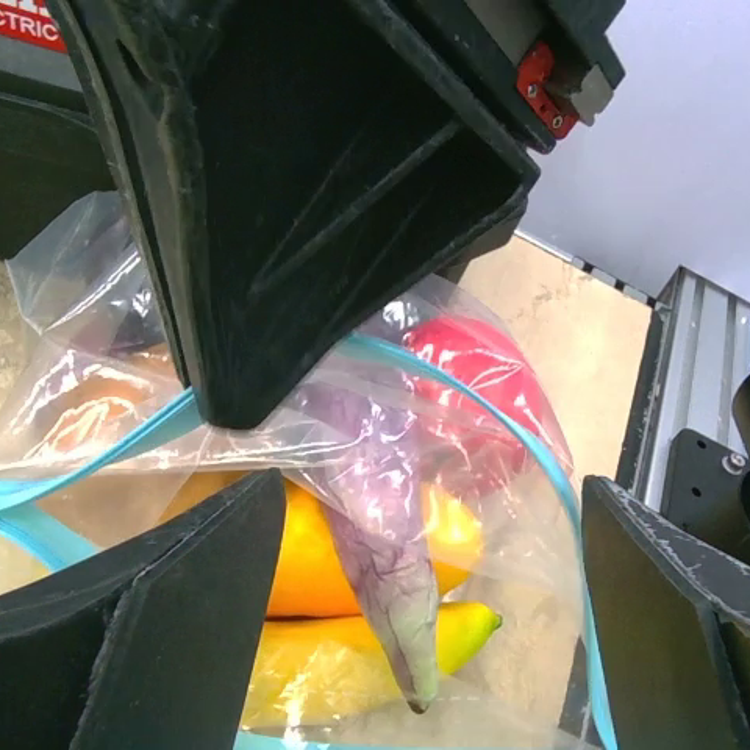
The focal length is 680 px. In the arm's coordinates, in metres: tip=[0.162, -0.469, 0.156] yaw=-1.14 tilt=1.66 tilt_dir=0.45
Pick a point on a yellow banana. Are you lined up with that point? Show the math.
Yellow banana: at (324, 678)
Spot straight below the gripper: (330, 693)
Error right in the picture ≈ -0.003 m
Error up in the picture ≈ 0.003 m
Picture right, in the arm's axes = (cos(yaw), sin(yaw)) = (cos(-1.14), sin(-1.14)) = (0.418, -0.909)
Picture up, in the arm's axes = (-sin(yaw), cos(yaw)) = (0.909, 0.418)
Move = error right × picture right + error up × picture up = -0.003 × (0.418, -0.909) + 0.003 × (0.909, 0.418) = (0.001, 0.004) m
Target = tip + move = (0.162, -0.469) + (0.001, 0.004) = (0.163, -0.465) m
Length of the move = √(0.001² + 0.004²) = 0.004 m
Lined up (within 0.02 m)? 0.004 < 0.02, so yes
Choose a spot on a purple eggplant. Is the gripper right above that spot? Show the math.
Purple eggplant: at (378, 561)
Spot straight below the gripper: (330, 693)
Error right in the picture ≈ 0.002 m
Error up in the picture ≈ 0.019 m
Picture right, in the arm's axes = (cos(yaw), sin(yaw)) = (cos(-1.14), sin(-1.14)) = (0.418, -0.909)
Picture up, in the arm's axes = (-sin(yaw), cos(yaw)) = (0.909, 0.418)
Move = error right × picture right + error up × picture up = 0.002 × (0.418, -0.909) + 0.019 × (0.909, 0.418) = (0.018, 0.006) m
Target = tip + move = (0.162, -0.469) + (0.018, 0.006) = (0.180, -0.463) m
Length of the move = √(0.018² + 0.006²) = 0.019 m
Lined up (within 0.02 m)? 0.019 < 0.02, so yes
